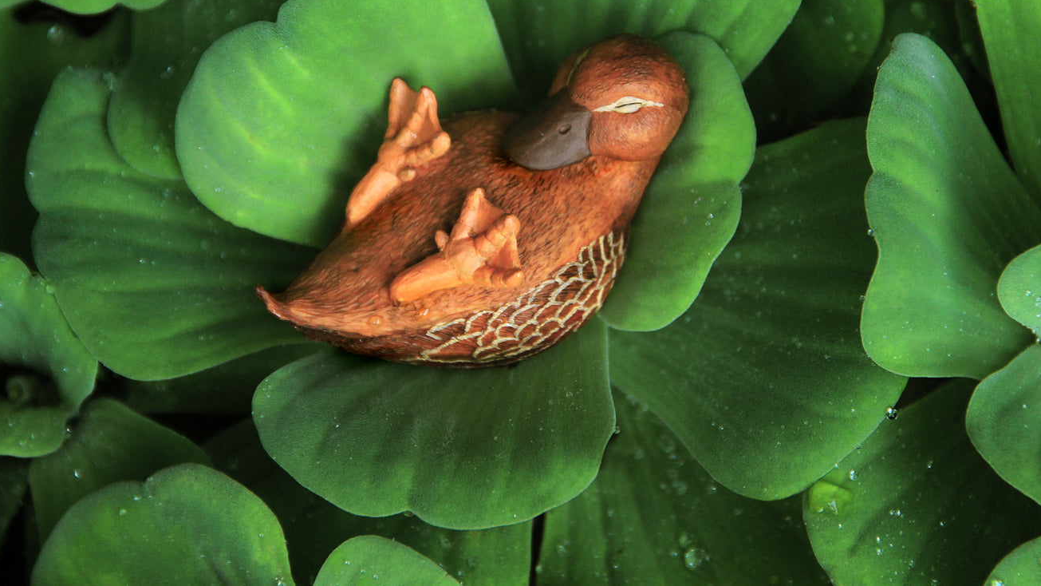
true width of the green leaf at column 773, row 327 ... 3.3 in.
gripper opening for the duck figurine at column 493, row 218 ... 2.5 in.
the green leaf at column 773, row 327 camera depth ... 9.8 in.
